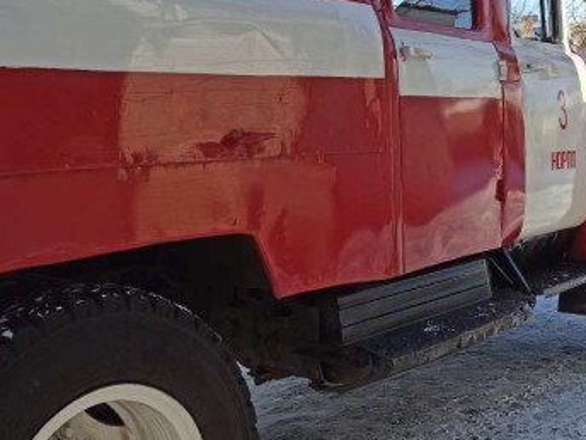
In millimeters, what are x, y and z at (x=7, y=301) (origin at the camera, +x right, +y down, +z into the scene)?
(-730, 211, 2271)

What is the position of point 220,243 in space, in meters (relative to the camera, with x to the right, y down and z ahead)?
(-0.23, 0.07, 2.75)

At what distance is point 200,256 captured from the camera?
287 cm

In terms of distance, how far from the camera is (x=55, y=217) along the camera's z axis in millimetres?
2117

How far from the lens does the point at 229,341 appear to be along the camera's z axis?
3442 mm

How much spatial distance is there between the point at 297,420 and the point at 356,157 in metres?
1.78

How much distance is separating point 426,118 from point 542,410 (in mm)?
1747

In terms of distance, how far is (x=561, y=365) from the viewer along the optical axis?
5025mm

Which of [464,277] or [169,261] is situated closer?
[169,261]

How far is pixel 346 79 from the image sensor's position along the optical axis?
2.95 metres

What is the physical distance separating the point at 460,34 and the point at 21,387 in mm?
2537

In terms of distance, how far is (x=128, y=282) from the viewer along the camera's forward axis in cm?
285

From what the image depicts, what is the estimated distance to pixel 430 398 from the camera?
14.8 ft

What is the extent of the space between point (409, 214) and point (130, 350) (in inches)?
56.2

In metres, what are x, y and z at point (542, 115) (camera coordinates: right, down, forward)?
(1.26, -0.53, 4.30)

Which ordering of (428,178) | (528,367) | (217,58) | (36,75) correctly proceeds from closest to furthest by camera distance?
(36,75) < (217,58) < (428,178) < (528,367)

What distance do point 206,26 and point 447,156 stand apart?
140 centimetres

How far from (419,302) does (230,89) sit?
1.44 meters

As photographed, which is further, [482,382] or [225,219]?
[482,382]

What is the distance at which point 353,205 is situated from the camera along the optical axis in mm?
2996

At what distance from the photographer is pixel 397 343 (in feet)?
10.8

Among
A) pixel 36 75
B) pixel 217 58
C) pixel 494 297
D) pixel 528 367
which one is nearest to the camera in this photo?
pixel 36 75

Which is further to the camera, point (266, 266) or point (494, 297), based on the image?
point (494, 297)
